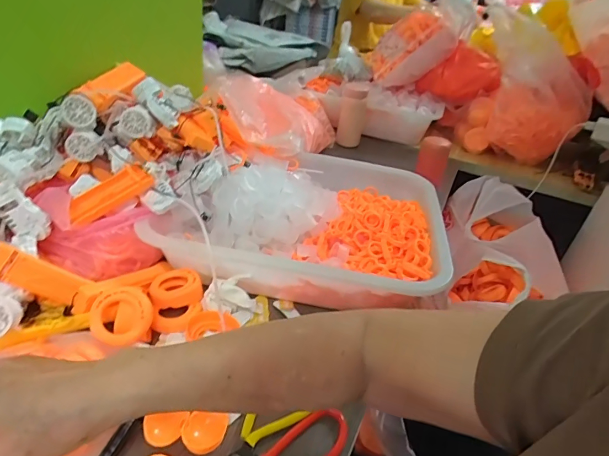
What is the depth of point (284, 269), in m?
0.519
